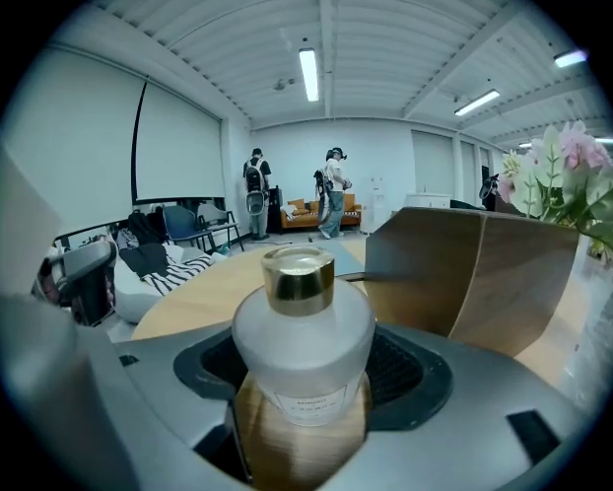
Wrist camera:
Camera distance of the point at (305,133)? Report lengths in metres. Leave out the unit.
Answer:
3.210
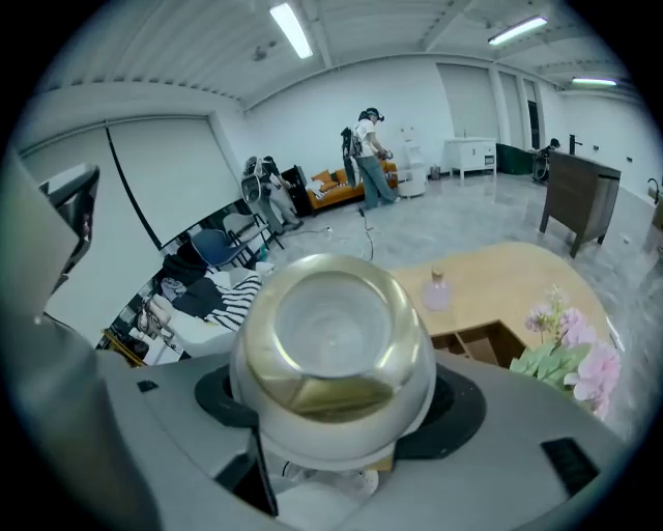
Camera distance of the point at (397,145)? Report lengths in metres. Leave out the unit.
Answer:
2.598
